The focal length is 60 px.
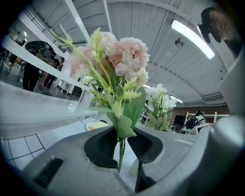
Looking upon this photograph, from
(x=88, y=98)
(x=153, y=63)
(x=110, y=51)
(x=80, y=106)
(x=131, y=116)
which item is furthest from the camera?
(x=153, y=63)

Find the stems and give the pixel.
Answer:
(121, 147)

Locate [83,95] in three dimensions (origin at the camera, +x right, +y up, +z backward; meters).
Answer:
(-1.076, 0.018, -1.409)

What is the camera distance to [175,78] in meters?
1.926

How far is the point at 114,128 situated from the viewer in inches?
3.48

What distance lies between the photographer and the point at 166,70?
1.942 metres

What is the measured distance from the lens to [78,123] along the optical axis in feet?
1.059

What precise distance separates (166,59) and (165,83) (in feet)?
5.267

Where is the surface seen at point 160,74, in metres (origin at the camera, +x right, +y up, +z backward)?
(1.788, 1.027, -2.289)

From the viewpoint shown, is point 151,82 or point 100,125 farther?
point 151,82

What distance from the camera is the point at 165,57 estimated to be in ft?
4.590

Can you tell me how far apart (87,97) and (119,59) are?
1.690m

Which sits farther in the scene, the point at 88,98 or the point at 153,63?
the point at 153,63

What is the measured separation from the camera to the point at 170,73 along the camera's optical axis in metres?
1.931

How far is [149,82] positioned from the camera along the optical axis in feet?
11.048

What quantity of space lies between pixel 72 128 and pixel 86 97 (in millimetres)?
1393

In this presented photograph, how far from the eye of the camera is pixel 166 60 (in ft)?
5.016

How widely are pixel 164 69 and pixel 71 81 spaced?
2.872 m
